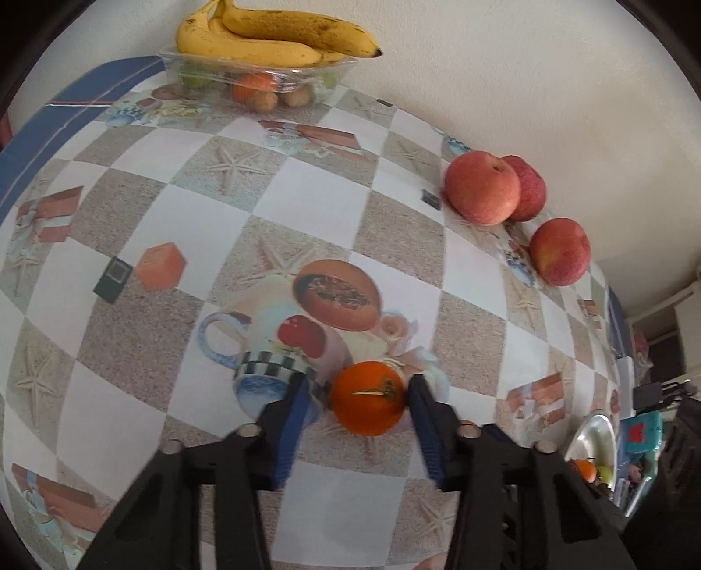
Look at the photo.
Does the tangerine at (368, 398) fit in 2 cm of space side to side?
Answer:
No
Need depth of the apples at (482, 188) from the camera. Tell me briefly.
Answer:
Maybe 19 cm.
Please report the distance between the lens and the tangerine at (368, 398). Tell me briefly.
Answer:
The tangerine at (368, 398) sits about 11 cm away.
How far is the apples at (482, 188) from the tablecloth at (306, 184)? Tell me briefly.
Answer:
roughly 14 cm
